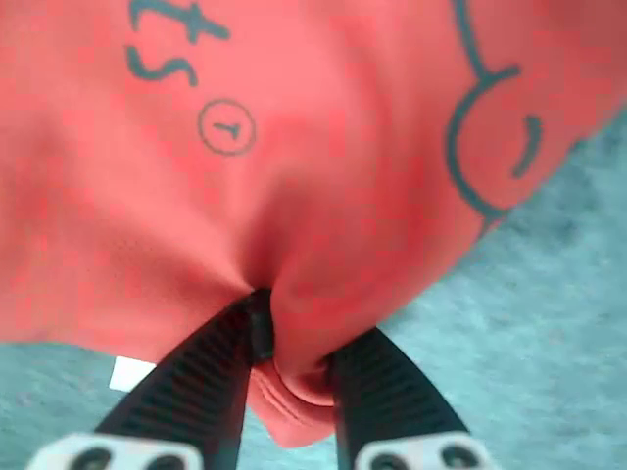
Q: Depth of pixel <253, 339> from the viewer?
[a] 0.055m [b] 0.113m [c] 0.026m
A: b
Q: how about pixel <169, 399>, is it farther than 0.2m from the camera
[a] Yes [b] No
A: b
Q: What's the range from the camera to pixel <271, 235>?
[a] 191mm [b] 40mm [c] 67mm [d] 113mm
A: d
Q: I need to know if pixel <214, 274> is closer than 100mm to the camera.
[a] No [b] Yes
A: a
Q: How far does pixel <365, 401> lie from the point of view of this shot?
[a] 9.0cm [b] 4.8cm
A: a
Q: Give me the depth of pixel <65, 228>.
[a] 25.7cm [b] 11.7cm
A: b
